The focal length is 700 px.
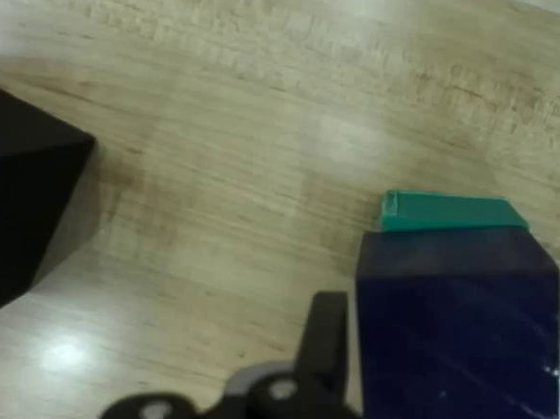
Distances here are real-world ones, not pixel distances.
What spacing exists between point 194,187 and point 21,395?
4.30 inches

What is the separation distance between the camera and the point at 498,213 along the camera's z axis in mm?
223

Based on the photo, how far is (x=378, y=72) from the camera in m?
0.248

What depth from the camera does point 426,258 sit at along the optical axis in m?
0.175

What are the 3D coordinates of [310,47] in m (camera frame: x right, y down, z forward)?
(0.011, -0.057, 0.250)

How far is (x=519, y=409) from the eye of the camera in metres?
0.157

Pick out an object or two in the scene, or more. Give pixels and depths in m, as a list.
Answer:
- green block (455, 211): 0.224 m
- purple block (460, 358): 0.158 m

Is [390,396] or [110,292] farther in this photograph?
[110,292]

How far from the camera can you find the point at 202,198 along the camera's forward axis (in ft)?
0.874

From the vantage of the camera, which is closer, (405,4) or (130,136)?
(405,4)

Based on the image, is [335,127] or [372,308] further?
[335,127]

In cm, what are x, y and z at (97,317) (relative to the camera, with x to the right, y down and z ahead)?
(-6.8, 4.2, 28.1)

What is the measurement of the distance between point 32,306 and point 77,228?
0.036 m

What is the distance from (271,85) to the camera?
255 mm

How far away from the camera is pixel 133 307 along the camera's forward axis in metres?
0.278

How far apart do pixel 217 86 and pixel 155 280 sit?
7.7 cm

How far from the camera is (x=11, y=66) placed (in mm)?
269

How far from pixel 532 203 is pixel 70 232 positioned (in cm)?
17.1
